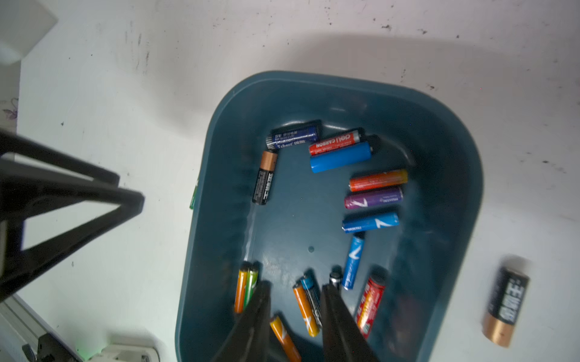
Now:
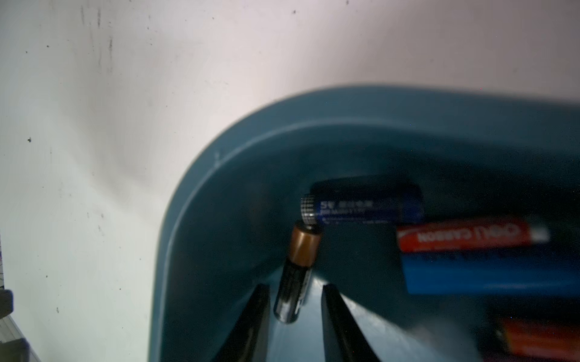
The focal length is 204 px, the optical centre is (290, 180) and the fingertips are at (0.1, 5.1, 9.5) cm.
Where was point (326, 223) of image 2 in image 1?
[278, 147]
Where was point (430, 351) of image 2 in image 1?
[325, 202]
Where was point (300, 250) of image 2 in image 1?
[266, 162]
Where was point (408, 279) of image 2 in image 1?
[313, 166]
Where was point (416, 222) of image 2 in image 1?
[315, 139]
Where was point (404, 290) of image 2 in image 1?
[313, 174]
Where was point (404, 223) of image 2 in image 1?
[311, 141]
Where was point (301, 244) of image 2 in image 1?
[266, 159]
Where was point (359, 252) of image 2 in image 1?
[294, 161]
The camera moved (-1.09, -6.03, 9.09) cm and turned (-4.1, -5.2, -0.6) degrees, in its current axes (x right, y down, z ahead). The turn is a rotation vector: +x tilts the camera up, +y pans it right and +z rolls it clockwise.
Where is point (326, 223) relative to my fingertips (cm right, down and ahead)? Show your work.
Same point in image 1: (278, 147)
Lens distortion: small, but non-square pixels can throw off triangulation
Depth ~ 8.8 cm
Right of the camera ~ 1.6 cm
Down from the camera ~ 1.7 cm
Offset = (right, down, depth) - fingertips = (1.6, 1.7, 8.8) - (0.1, 5.1, 9.5) = (1.5, -3.4, -0.7) cm
Is that point where the fingertips would close? no
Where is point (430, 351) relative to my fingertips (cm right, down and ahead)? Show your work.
Same point in image 1: (325, 202)
Lens distortion: small
Corrected for the turn = (325, 202) rotated by (4.1, 5.2, 0.6) degrees = (344, 188)
Disparity in y = 188 - 351 = -163 px
Pixels from centre = 188 - 180 = 8 px
Depth = (focal length * move down - pixels from centre * move ahead) / disparity = (204 * (-6.03) - 8 * 9.09) / (-163) = (-1230.12 - 72.72) / (-163) = -1302.84 / (-163) = 8.0 cm
Right of the camera ~ 5.5 cm
Down from the camera ~ 6.3 cm
Offset = (right, down, depth) - fingertips = (5.5, 6.3, 8.0) - (0.1, 5.1, 9.5) = (5.4, 1.2, -1.5) cm
Is that point where the fingertips would close? no
